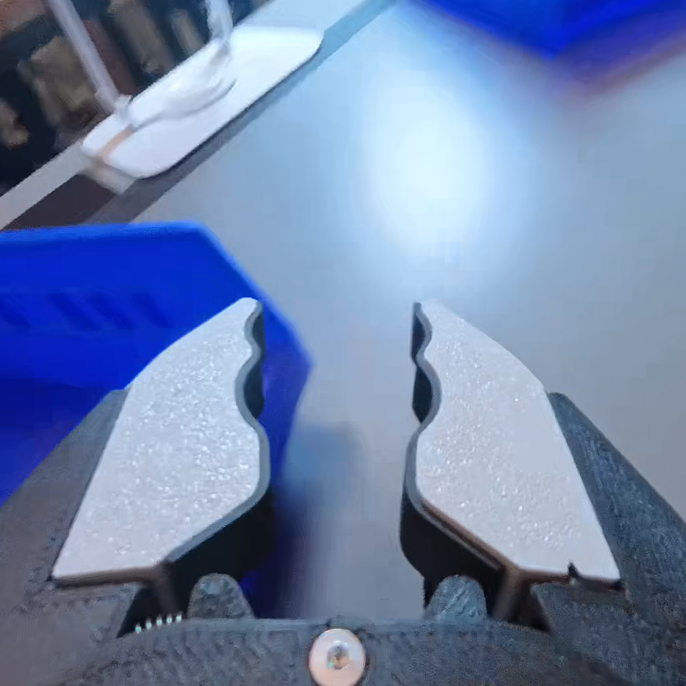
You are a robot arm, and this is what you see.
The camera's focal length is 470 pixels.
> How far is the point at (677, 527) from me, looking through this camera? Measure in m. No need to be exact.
I'd say 0.07 metres.
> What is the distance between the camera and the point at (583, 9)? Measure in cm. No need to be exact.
About 30 centimetres.
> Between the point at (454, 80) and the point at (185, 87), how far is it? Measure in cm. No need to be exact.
27 centimetres or so.
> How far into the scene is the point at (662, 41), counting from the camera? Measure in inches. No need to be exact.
Depth: 12 inches.
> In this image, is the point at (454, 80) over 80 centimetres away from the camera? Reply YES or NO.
NO
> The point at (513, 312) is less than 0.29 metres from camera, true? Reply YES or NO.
YES
